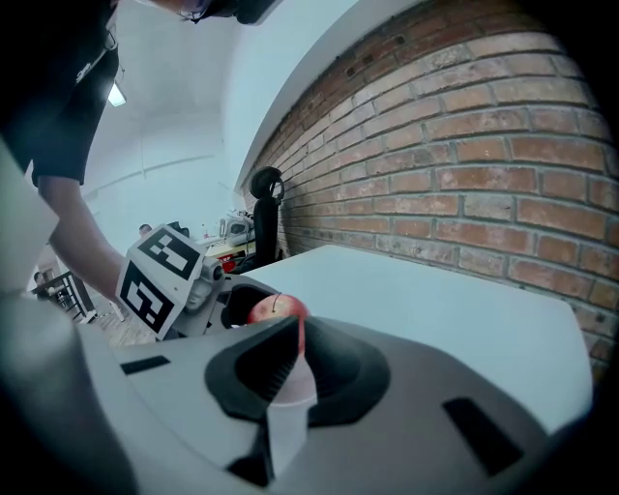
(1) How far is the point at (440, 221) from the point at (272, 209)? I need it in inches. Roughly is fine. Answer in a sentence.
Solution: Taking depth into account, the point at (440, 221) and the point at (272, 209) are 26 inches apart.
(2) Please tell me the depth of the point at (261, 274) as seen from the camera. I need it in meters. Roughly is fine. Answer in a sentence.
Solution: The point at (261, 274) lies at roughly 0.48 meters from the camera.
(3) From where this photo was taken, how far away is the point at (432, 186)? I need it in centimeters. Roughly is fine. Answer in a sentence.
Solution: The point at (432, 186) appears at a camera distance of 26 centimeters.
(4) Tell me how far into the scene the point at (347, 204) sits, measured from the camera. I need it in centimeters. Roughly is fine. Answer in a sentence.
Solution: The depth of the point at (347, 204) is 51 centimeters.
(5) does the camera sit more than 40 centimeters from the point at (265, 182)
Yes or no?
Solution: Yes
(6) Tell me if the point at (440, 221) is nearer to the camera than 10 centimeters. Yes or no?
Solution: No
